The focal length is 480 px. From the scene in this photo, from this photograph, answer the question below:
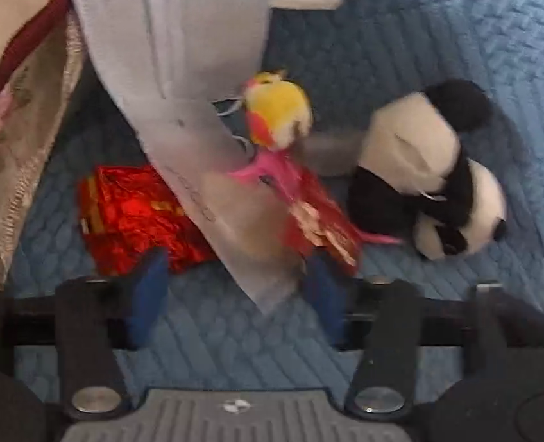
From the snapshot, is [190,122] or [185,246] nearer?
[185,246]

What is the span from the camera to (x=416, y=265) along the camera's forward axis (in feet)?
0.906

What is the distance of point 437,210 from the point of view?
257 millimetres

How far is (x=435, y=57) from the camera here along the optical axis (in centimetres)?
24.1

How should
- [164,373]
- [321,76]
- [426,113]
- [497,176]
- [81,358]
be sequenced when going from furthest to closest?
[497,176]
[321,76]
[426,113]
[164,373]
[81,358]

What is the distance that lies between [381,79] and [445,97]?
4.1 centimetres

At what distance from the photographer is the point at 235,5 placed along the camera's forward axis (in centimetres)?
20.2

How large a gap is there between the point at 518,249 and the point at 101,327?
31.0cm

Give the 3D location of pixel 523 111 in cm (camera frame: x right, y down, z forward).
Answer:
(15.1, -5.9, 25.3)

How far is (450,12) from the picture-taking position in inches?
8.61

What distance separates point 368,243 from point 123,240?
0.447 feet

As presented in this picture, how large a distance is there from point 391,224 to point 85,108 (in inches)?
7.09

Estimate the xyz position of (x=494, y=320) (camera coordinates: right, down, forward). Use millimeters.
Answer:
(44, 21, 87)

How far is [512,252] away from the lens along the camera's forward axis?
311 millimetres

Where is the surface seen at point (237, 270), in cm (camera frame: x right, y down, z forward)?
(-1.4, 2.1, 20.3)

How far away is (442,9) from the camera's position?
8.62 inches

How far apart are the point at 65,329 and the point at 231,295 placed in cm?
14.5

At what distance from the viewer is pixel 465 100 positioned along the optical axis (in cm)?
23.5

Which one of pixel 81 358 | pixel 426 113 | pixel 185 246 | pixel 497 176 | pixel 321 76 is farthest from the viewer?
pixel 497 176

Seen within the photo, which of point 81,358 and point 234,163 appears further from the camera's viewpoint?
point 234,163

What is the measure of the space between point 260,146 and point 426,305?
0.159 metres

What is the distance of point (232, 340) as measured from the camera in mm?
213

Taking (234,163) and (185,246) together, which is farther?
(234,163)
